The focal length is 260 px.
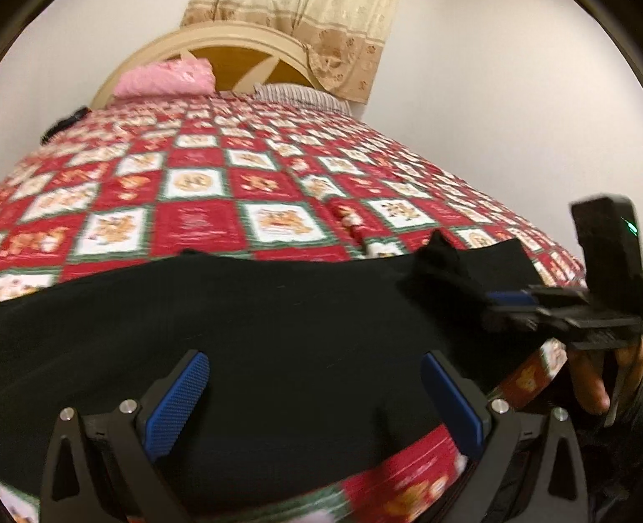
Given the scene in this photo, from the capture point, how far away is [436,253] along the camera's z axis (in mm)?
209

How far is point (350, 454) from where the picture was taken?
4.24 inches

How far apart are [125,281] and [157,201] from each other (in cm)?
15.3

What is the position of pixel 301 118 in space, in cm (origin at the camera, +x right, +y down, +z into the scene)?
(-7.7, -57.8, 90.5)

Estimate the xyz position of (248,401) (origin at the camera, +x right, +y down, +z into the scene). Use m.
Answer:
(-0.037, 0.071, 0.113)

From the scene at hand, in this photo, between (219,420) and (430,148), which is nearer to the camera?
(219,420)

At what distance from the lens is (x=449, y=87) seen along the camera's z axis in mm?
1521

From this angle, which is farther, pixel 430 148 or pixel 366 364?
pixel 430 148

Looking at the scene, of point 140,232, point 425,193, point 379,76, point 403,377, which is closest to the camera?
point 403,377

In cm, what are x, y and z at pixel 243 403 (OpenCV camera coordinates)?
(-4.0, 7.2, 11.1)

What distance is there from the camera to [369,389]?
138mm

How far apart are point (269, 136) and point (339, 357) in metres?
0.562

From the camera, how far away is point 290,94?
1.291m

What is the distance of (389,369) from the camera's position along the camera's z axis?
5.92 inches

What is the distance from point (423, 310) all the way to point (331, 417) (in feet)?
0.385

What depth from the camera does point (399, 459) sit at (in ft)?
0.369

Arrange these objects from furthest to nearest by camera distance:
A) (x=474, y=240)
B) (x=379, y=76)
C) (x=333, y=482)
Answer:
(x=379, y=76), (x=474, y=240), (x=333, y=482)

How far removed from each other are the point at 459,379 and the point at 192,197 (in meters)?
0.304

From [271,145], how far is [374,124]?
6.103 feet

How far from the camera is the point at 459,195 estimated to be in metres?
0.613

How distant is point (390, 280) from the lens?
0.693 ft

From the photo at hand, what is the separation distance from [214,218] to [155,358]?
17.0 centimetres

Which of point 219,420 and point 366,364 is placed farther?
point 366,364
